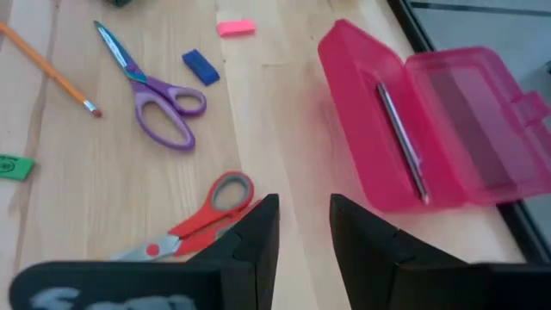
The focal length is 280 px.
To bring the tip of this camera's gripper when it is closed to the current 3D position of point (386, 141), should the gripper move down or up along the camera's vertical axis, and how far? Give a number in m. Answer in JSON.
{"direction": "up", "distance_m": 0.032}

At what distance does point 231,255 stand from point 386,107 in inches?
13.53

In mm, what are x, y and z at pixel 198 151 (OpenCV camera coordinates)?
(-81, -6, 290)

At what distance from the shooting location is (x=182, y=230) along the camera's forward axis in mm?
245

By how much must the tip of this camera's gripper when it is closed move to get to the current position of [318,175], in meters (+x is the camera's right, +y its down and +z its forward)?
(0.036, 0.001, 0.196)

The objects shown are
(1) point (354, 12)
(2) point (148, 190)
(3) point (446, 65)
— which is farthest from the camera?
(1) point (354, 12)

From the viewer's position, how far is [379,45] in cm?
35.1

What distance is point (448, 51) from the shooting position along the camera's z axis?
0.387 metres

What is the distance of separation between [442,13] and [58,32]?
8.222 ft

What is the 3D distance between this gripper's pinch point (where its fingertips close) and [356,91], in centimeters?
18.4

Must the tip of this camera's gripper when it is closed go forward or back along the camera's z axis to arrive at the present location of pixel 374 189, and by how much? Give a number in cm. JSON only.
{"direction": "forward", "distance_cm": 13.1}

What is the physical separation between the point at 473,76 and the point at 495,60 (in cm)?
3.4

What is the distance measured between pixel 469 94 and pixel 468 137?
0.067 m

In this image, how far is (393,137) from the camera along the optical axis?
0.343 m

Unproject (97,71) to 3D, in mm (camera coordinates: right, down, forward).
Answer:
(-198, -96, 307)

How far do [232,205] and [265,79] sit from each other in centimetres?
16.8

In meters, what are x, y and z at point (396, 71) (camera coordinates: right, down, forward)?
(0.161, -0.115, 0.371)

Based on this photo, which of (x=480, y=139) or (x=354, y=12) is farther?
(x=354, y=12)

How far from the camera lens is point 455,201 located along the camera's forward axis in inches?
11.27

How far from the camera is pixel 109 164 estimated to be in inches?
10.42

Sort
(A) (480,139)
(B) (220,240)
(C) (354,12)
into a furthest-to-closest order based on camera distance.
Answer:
(C) (354,12)
(A) (480,139)
(B) (220,240)

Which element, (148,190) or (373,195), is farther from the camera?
(148,190)

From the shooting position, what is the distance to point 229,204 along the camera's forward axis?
0.889 ft

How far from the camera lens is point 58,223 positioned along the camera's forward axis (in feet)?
0.770

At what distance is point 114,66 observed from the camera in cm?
31.3

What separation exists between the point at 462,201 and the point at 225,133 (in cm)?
26.4

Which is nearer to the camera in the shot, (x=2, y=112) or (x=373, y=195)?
(x=373, y=195)
